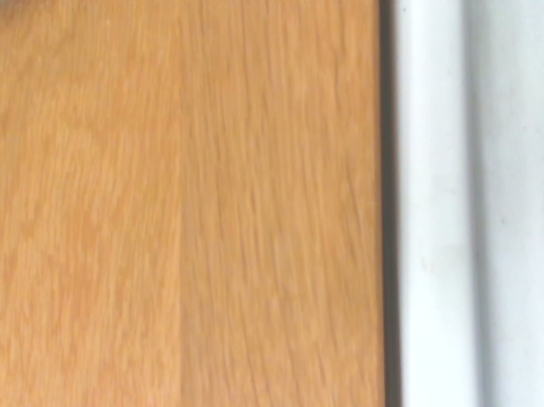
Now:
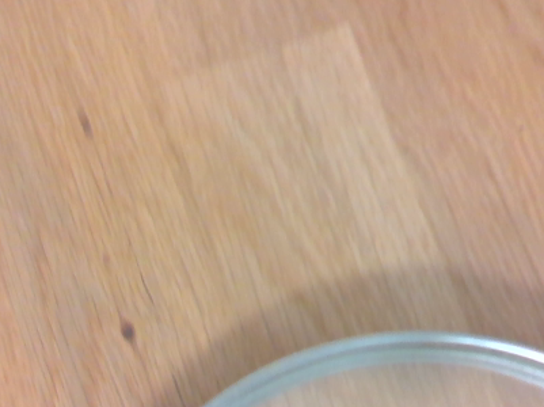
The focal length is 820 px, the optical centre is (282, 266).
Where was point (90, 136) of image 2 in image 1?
out of view
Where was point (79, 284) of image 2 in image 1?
out of view
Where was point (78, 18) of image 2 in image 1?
out of view
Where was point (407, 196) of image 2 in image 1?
out of view
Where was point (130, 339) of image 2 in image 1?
out of view
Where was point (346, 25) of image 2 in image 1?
out of view
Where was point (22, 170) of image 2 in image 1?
out of view
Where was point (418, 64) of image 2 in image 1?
out of view
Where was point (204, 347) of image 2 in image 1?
out of view
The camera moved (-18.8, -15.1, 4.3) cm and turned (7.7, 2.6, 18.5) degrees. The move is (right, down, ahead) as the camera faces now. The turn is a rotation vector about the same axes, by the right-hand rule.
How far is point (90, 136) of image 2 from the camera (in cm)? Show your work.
Match in image 1: out of view, so can't triangulate
Estimated depth ~ 21.7 cm
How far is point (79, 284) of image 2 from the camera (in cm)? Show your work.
Match in image 1: out of view, so can't triangulate
Estimated depth ~ 20.9 cm
